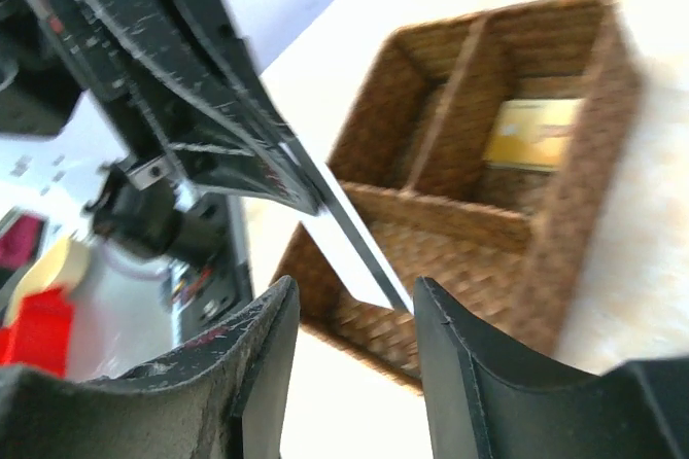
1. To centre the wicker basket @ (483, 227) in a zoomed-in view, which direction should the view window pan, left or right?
right
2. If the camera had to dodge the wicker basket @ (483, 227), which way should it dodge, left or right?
left
